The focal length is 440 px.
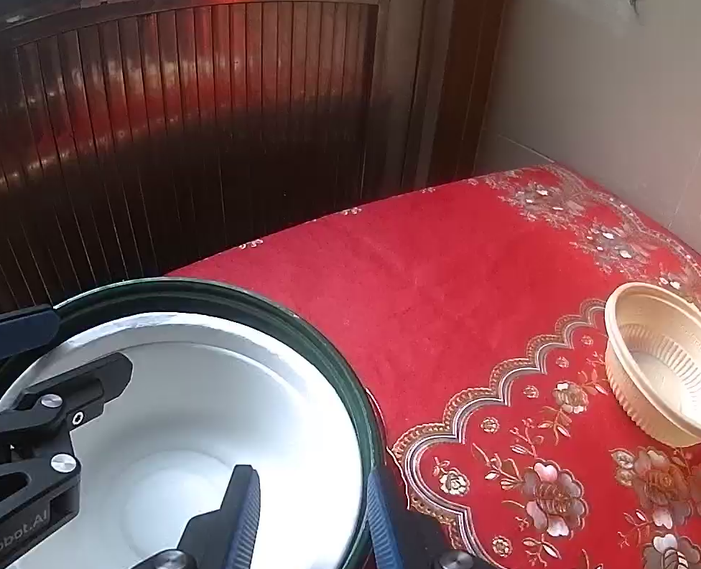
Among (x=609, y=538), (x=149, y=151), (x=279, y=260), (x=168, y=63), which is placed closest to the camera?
(x=609, y=538)

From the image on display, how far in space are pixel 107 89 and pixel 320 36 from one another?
28.2 centimetres

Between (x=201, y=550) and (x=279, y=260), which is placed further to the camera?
(x=279, y=260)

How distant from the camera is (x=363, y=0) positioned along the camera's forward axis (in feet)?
1.726

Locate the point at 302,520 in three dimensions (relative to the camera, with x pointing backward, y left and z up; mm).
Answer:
(-145, 17, -86)

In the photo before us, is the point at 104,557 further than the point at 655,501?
No

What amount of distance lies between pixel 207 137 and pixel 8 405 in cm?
44.8

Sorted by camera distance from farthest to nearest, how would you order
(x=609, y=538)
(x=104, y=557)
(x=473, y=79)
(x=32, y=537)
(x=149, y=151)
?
(x=473, y=79), (x=149, y=151), (x=609, y=538), (x=104, y=557), (x=32, y=537)

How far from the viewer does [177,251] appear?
0.576 metres

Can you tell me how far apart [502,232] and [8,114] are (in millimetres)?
524

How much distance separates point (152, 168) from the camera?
49.1 cm

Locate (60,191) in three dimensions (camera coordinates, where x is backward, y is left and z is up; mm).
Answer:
(-422, 324, 121)

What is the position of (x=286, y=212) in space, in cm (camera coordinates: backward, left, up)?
(-66.7, 9.5, 11.1)

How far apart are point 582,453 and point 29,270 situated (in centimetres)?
58.2

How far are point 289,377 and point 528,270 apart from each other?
11.13 inches

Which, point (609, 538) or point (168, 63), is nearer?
point (609, 538)

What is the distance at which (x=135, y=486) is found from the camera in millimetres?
157

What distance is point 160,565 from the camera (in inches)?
2.51

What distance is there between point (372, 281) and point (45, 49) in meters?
0.404

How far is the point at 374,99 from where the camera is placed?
25.41 inches

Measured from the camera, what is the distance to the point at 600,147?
595 millimetres

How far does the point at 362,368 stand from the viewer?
27.2 centimetres

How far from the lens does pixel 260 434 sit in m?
0.175
